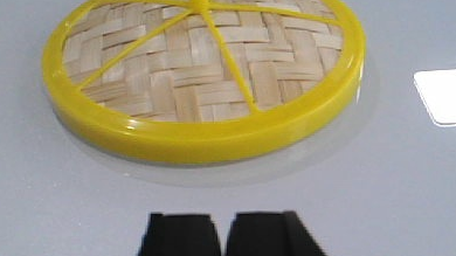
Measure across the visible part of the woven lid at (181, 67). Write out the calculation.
Real size ~ 20.8 cm
Edges: (45, 80), (364, 51)
Apparent size = sqrt((364 - 45)**2 + (80 - 51)**2) = 320 px
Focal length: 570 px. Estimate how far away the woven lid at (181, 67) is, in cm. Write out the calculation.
Depth = focal length * real size / apparent size = 570 * 20.8 / 320 = 37.0 cm
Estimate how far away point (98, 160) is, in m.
0.339
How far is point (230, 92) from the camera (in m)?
0.340
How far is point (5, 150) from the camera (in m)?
0.349
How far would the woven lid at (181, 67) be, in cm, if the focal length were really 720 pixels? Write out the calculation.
Depth = focal length * real size / apparent size = 720 * 20.8 / 320 = 46.8 cm
